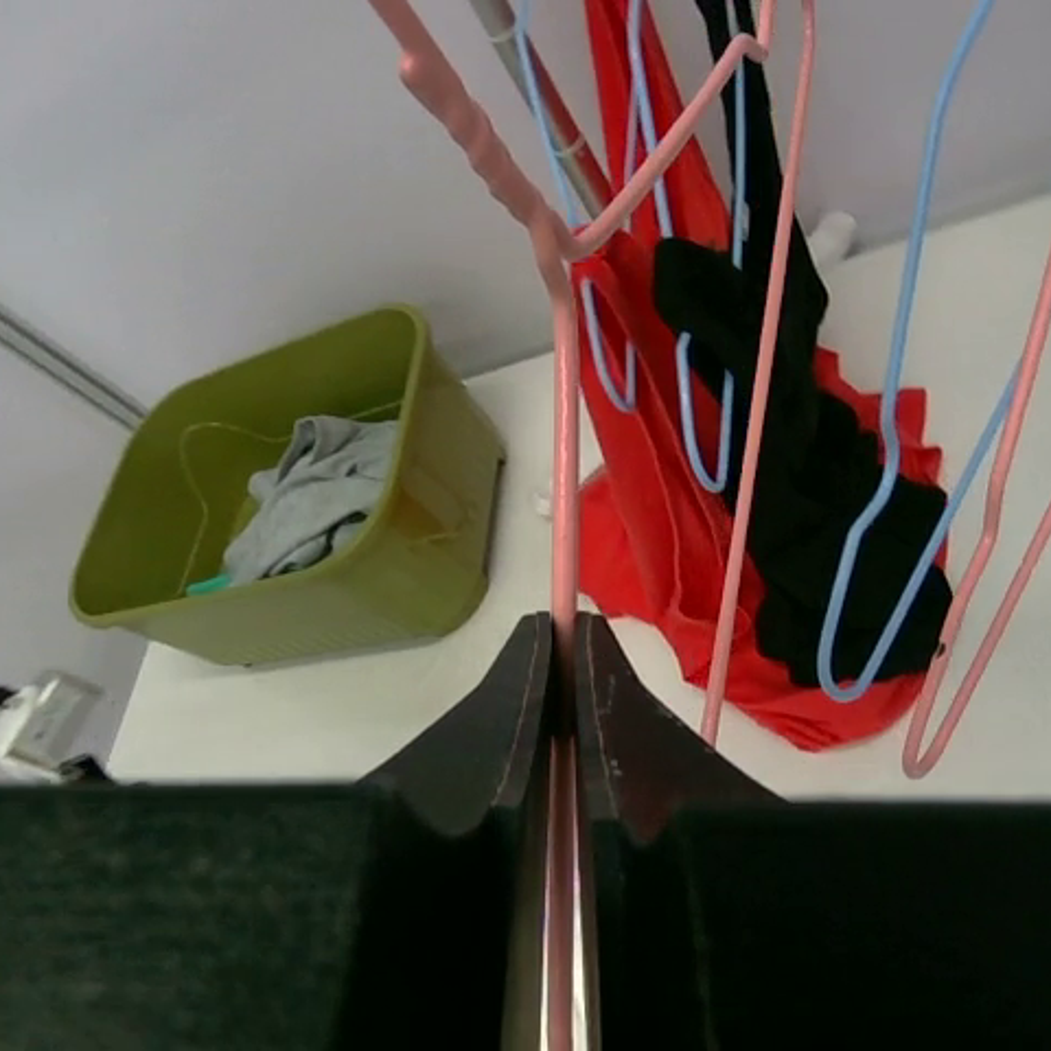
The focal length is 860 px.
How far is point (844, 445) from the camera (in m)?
0.593
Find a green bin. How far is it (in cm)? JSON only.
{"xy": [408, 581], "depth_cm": 67.4}
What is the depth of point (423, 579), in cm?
68.5
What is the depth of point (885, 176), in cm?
71.2
